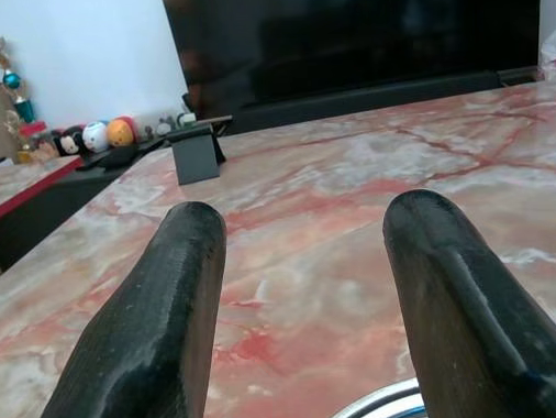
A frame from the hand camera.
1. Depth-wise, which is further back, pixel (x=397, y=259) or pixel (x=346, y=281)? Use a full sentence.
Of pixel (x=397, y=259) and pixel (x=346, y=281), the one with the larger depth is pixel (x=346, y=281).
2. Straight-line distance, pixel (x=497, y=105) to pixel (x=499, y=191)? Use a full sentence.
Measured point to point, pixel (x=497, y=105) and pixel (x=499, y=191) are 325 millimetres apart.
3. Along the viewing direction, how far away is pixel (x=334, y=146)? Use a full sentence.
Seen from the camera, pixel (x=334, y=146) lies at a depth of 687 millimetres.
